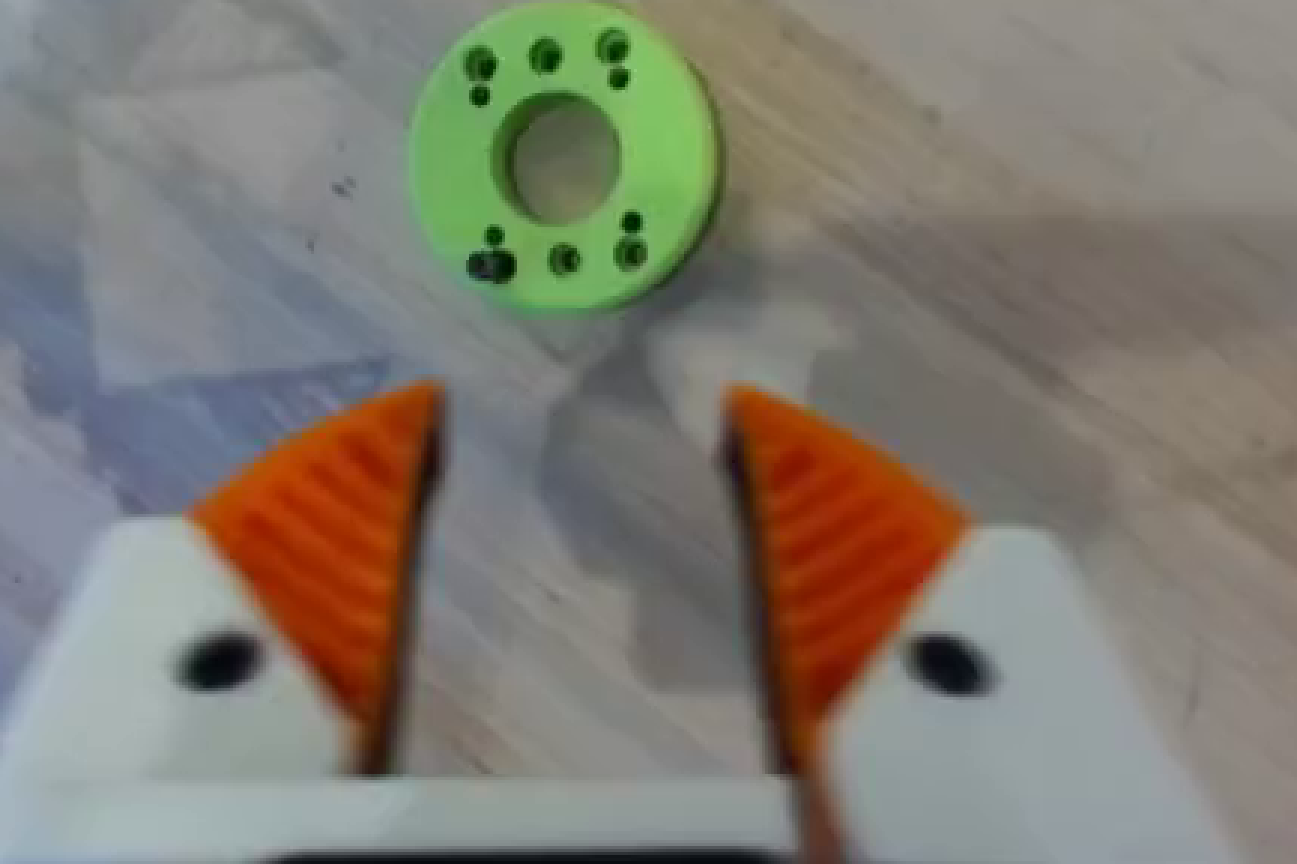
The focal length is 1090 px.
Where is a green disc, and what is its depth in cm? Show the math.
Position in the image: (557, 49)
Opposite edges: (564, 1), (564, 309)
Span in pixels = 309 − 1 = 308 px
True span ≈ 8.6 cm
Depth = focal length × true span / span in pixels = 1090 × 8.6 / 308 = 30.4 cm
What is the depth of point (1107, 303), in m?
0.302
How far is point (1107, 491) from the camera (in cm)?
30.6
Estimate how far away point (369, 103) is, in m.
0.341
